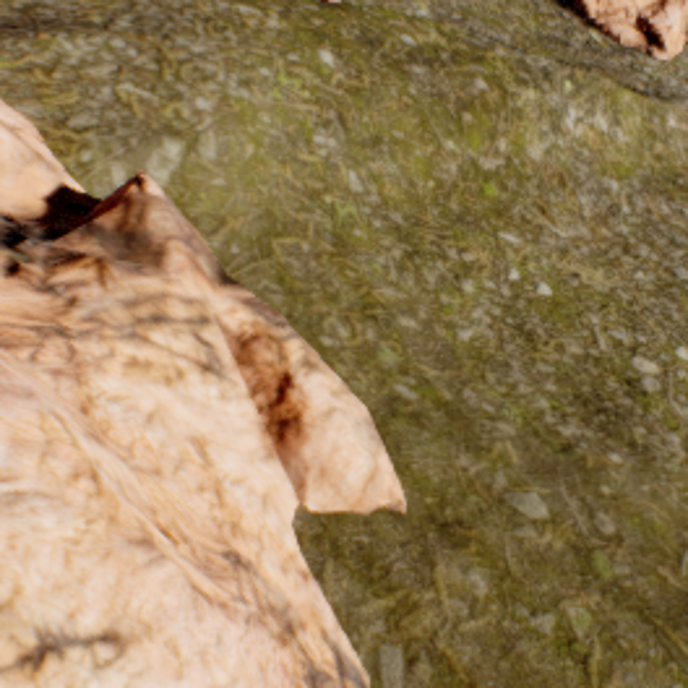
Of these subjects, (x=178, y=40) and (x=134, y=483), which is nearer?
(x=134, y=483)

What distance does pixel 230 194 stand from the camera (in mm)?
29864

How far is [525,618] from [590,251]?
25.3 m

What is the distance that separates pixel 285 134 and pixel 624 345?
54.0 ft

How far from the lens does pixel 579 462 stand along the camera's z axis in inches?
1034

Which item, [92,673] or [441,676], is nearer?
[92,673]

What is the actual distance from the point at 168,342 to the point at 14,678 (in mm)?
11264

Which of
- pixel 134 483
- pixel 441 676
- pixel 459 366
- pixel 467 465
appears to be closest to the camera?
pixel 134 483

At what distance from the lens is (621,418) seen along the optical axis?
29641mm

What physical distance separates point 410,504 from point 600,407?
36.6 feet

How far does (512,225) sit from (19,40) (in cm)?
2098

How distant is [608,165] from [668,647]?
34.0m

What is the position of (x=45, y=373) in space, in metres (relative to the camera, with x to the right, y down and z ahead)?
(-5.00, 0.46, 16.25)

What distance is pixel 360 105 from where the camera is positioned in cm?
3774

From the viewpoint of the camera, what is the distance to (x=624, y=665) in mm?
18741

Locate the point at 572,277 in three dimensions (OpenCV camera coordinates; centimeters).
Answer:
(1085, -318, 3790)

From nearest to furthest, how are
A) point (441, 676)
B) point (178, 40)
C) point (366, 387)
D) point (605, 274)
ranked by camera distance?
point (441, 676) → point (366, 387) → point (178, 40) → point (605, 274)

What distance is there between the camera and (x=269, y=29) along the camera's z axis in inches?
1490

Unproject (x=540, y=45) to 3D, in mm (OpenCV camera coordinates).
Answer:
(16393, -24839, 66143)

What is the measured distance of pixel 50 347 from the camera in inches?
671

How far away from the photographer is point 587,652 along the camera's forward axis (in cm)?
1875

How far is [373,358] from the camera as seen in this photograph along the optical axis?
27537 millimetres

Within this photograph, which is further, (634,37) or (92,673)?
(634,37)
